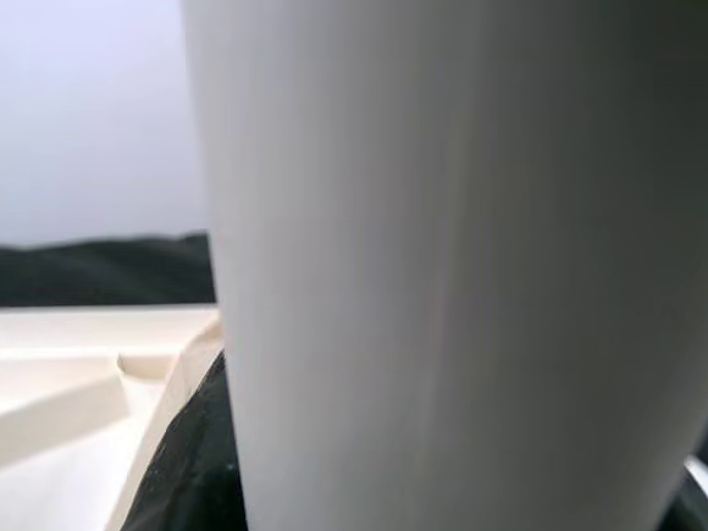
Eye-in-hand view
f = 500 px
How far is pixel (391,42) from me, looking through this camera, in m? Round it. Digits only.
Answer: 0.04
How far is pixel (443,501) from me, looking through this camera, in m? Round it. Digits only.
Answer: 0.06
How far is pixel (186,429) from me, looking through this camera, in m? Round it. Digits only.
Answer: 0.07
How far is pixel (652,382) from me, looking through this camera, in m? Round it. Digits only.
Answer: 0.06
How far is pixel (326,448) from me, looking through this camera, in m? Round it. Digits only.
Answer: 0.06
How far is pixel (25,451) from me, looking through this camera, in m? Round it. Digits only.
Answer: 0.23
